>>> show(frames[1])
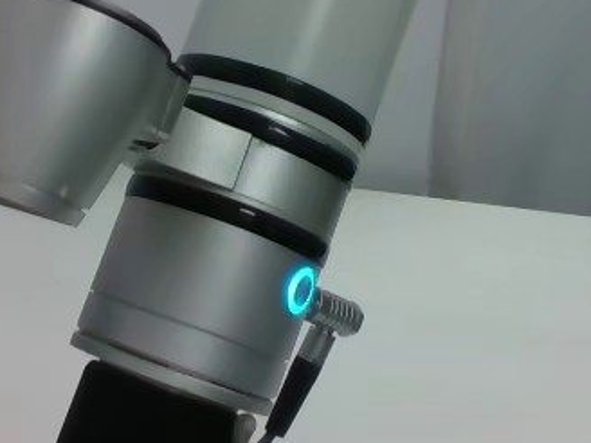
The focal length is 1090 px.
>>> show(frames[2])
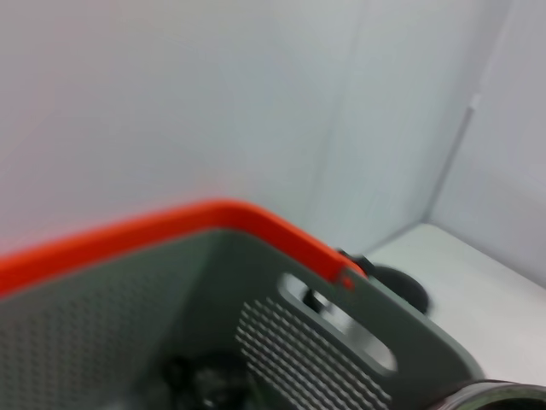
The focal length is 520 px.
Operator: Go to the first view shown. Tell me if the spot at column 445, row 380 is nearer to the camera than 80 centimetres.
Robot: Yes
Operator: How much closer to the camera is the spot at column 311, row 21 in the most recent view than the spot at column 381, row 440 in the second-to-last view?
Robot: 8.2 centimetres
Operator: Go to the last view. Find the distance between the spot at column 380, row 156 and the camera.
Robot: 67.2 centimetres
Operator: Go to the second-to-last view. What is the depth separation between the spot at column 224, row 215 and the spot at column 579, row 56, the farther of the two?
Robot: 60.6 centimetres
